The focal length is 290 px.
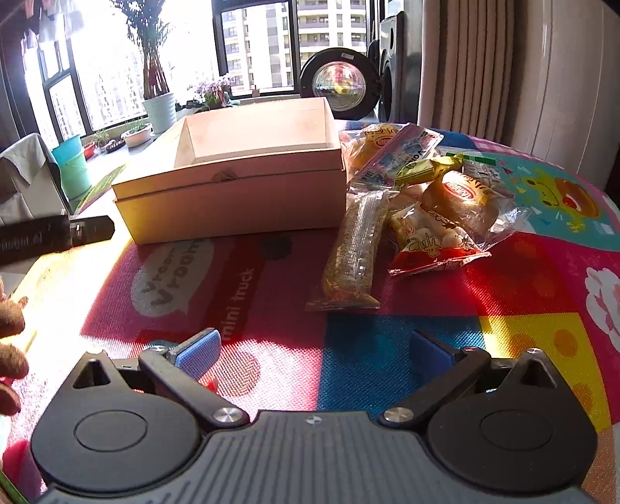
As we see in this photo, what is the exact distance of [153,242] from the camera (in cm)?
23.9

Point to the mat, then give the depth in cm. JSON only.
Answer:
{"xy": [388, 349], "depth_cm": 15.6}

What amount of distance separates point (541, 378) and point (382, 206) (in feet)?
0.557

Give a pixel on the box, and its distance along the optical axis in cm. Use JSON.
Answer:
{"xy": [233, 194], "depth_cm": 21.5}

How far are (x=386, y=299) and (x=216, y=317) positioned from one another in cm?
11.1

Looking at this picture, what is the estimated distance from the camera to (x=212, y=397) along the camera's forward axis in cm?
6.3

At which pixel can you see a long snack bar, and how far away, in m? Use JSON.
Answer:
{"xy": [355, 248], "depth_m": 0.184}

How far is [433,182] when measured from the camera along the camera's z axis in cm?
22.5

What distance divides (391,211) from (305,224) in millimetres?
71

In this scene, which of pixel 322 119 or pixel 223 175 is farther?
pixel 322 119

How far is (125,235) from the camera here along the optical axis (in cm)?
25.2

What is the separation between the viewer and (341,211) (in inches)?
8.96

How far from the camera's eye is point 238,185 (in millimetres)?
210

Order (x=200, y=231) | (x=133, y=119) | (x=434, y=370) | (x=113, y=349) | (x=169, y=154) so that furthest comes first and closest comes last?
(x=133, y=119) > (x=169, y=154) > (x=200, y=231) > (x=113, y=349) > (x=434, y=370)

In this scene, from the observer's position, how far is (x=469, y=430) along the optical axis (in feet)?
0.152

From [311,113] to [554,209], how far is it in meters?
0.339

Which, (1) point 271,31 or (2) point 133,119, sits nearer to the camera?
(1) point 271,31

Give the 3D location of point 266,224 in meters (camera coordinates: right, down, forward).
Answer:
(-0.040, -0.030, 0.234)

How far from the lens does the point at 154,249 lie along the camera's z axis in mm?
232

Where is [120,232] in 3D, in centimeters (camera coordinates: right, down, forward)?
(-20.7, -3.1, 25.7)
